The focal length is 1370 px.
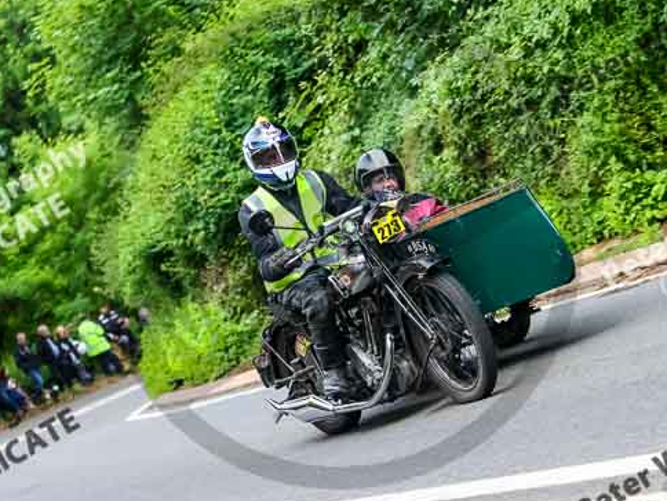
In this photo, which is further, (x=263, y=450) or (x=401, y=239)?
(x=263, y=450)

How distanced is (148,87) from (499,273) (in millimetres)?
20690

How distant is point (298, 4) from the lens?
71.2 ft

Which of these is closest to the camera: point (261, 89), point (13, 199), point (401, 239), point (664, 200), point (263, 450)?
point (401, 239)

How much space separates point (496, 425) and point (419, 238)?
4.81ft

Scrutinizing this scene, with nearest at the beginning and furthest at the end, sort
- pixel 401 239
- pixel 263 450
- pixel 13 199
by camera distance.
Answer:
pixel 401 239
pixel 263 450
pixel 13 199

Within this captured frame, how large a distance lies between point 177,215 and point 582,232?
8.69 meters

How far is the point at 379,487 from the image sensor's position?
750cm

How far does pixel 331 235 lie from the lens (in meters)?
8.94

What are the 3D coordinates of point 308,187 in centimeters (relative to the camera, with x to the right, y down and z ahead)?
(-17, -43, 934)

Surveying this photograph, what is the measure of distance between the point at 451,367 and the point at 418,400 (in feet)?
3.81

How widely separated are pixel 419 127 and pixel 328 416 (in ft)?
25.4

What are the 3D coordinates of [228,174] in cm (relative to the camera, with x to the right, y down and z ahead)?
(-158, -114, 2051)

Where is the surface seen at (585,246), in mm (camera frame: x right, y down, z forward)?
(2637, -44, 14357)

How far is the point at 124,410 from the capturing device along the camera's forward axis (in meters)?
20.7

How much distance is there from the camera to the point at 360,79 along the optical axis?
18788 millimetres

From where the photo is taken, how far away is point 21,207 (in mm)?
52691

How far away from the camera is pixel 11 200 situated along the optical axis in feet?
167

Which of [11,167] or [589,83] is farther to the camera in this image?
[11,167]

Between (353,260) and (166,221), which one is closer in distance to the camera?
(353,260)

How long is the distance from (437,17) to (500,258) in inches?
369

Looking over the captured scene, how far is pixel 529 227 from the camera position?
8.97 metres

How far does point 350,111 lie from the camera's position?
1915 centimetres
